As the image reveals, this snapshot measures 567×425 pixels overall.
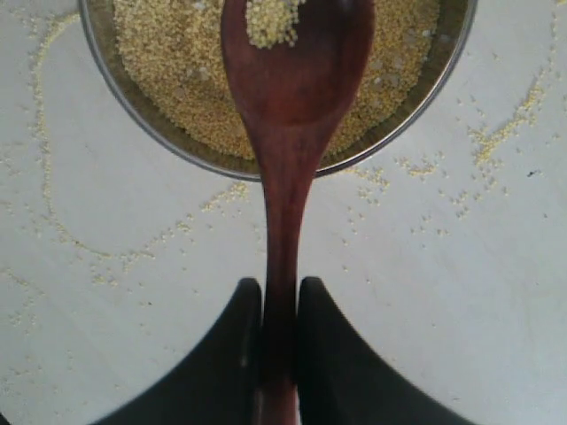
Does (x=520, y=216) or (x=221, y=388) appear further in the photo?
(x=520, y=216)

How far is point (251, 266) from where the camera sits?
24.5 cm

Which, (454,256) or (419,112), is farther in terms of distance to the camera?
(454,256)

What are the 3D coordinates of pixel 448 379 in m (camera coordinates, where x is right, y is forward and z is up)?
(0.095, 0.252, -0.106)

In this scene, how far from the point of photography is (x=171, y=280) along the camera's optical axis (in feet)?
0.827

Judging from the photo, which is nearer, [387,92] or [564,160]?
[387,92]

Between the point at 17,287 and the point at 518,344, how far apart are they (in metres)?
0.290

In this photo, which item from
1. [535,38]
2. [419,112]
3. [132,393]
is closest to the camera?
[419,112]

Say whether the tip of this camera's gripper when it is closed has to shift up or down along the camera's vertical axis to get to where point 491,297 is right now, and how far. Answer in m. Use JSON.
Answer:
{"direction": "down", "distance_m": 0.024}

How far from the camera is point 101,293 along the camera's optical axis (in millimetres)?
259

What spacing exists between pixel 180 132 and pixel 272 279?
9.4 centimetres

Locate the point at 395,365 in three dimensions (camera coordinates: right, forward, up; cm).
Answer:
(6.5, 25.3, -9.9)

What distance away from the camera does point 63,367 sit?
0.900ft

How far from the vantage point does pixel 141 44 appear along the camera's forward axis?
0.172 m

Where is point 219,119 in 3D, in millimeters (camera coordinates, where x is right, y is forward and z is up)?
(-26, 181, 31)

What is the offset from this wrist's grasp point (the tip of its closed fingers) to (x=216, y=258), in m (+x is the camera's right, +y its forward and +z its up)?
(-0.036, 0.126, -0.004)

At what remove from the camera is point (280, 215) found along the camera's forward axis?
0.105 meters

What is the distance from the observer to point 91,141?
23.6cm

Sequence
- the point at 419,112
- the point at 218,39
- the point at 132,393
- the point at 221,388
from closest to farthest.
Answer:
the point at 221,388, the point at 419,112, the point at 218,39, the point at 132,393

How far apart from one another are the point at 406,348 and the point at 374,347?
1.8 cm

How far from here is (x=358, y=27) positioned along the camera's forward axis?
10.6cm

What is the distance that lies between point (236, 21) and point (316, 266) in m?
0.163

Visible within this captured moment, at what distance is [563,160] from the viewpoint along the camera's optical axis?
8.55 inches

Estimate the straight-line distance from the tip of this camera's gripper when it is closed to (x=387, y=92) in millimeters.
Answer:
98

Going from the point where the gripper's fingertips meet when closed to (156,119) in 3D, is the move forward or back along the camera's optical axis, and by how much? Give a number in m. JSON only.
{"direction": "forward", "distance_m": 0.050}

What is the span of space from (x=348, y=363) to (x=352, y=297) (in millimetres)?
170

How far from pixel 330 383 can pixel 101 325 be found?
0.749 ft
